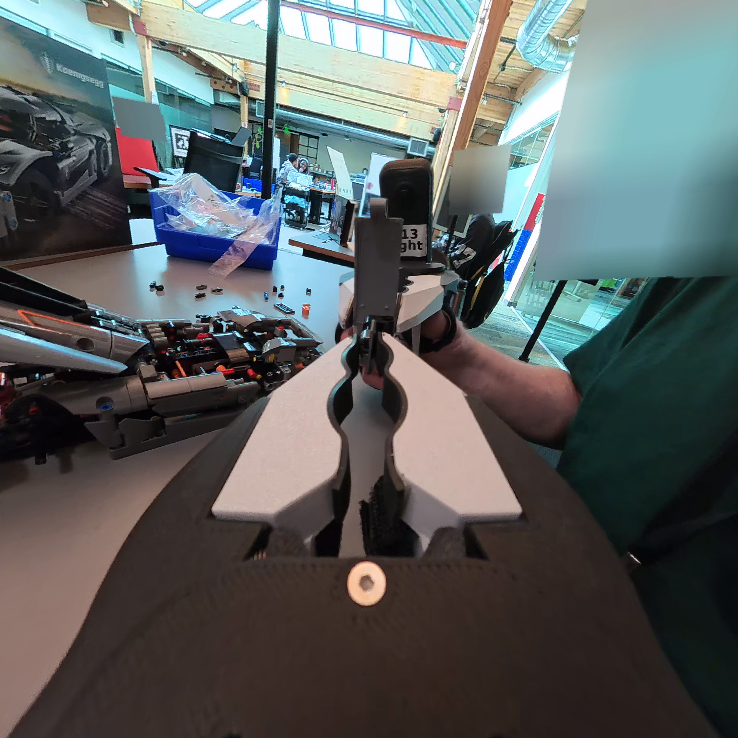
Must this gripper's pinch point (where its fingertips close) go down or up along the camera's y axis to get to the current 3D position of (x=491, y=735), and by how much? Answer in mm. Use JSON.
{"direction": "down", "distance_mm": 58}

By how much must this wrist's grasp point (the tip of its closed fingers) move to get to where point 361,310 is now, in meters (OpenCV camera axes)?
(-0.004, -0.014, 0.007)

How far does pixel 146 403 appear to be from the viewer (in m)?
0.195

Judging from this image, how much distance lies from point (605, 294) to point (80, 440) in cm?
511.6

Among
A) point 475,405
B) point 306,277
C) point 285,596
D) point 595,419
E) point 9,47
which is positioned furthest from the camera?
point 306,277

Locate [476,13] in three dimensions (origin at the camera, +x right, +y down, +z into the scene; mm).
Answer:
(1391, -4607, 4010)

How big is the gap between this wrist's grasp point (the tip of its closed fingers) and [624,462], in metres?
0.231

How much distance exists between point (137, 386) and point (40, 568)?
97 millimetres

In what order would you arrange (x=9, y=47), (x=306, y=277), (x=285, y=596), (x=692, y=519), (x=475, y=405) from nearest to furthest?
(x=285, y=596), (x=475, y=405), (x=692, y=519), (x=9, y=47), (x=306, y=277)

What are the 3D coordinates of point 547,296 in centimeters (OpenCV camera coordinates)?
(226.0, -91.0, 391.0)

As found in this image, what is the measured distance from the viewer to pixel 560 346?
325.8 cm

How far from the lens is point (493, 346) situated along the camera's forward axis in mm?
2876

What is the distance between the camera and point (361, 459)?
0.247m

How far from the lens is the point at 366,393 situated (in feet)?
1.073

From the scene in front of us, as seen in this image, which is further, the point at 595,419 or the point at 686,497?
the point at 595,419

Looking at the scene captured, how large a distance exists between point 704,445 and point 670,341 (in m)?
0.091

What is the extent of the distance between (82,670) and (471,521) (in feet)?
0.213

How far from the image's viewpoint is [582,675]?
0.132ft

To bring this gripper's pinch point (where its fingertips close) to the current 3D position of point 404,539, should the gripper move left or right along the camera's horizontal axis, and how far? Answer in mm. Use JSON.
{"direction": "right", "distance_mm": 22}

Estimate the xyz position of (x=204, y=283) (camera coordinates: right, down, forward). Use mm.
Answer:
(-262, -136, 493)

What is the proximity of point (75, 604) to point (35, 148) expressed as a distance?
1.869 feet

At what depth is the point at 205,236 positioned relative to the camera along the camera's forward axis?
549mm

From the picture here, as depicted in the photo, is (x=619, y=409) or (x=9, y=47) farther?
(x=9, y=47)

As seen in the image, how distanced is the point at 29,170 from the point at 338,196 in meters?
1.827

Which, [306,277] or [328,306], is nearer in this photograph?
[328,306]

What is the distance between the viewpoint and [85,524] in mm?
165

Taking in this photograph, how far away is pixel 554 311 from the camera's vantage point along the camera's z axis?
4.113 metres
